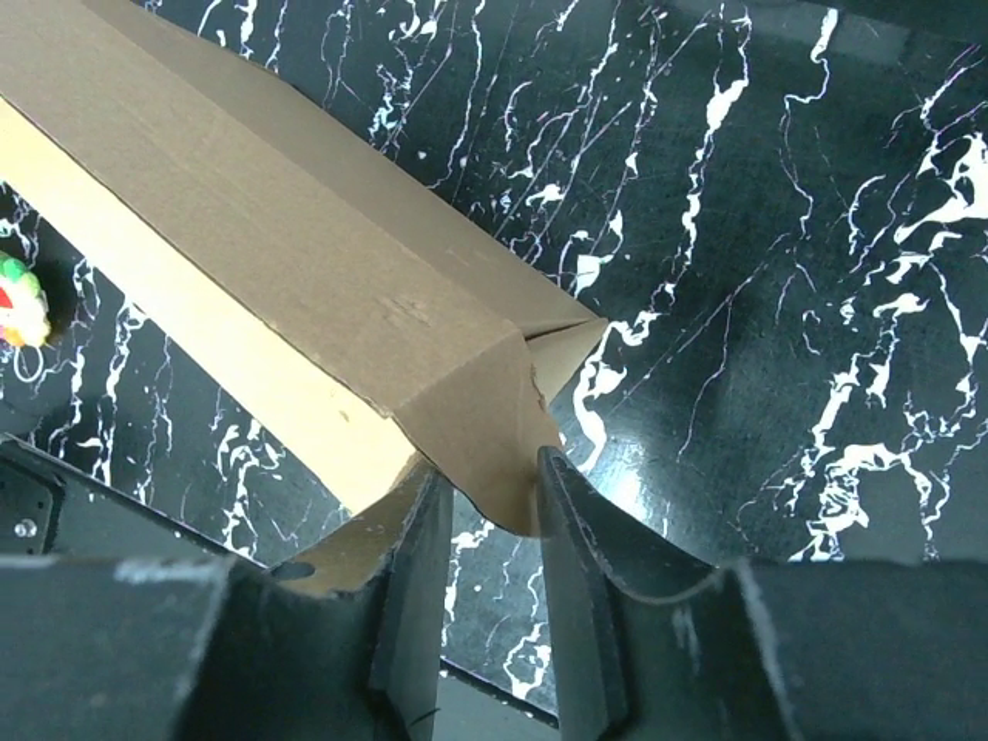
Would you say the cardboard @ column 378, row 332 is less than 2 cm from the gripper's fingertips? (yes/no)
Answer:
no
